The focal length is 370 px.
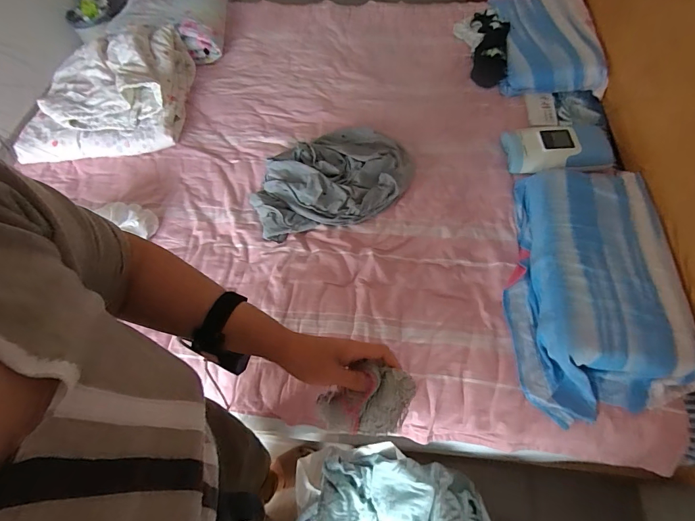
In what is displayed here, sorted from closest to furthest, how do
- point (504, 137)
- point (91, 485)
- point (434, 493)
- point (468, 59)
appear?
1. point (91, 485)
2. point (434, 493)
3. point (504, 137)
4. point (468, 59)

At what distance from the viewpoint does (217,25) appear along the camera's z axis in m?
1.432

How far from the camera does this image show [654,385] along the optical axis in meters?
0.769

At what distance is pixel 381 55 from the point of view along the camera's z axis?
1.444 m

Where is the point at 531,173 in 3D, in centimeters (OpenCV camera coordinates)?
(54.7, -25.7, 108.9)

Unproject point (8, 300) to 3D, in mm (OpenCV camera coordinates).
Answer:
(-173, 21, 188)

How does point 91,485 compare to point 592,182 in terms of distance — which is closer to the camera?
point 91,485

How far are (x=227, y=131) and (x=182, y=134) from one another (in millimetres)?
154

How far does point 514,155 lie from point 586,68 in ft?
1.844

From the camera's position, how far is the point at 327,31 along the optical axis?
158.4 centimetres

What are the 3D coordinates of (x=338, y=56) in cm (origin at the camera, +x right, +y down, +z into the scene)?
(-3.8, -83.4, 149.0)

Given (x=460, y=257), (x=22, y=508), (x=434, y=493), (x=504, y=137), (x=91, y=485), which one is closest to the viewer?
(x=22, y=508)

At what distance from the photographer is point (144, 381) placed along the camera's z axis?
263 mm

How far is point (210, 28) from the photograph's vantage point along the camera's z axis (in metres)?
1.418

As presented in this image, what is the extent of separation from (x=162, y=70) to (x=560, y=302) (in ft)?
4.720

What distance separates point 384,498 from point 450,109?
116.4 cm

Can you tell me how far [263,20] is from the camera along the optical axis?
1508mm

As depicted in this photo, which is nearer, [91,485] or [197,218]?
[91,485]

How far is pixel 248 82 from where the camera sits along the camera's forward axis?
139.9 cm

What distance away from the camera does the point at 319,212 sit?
1.059 meters

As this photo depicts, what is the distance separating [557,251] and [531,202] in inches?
7.25

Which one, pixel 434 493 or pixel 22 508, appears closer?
pixel 22 508

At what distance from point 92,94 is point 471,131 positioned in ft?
4.110
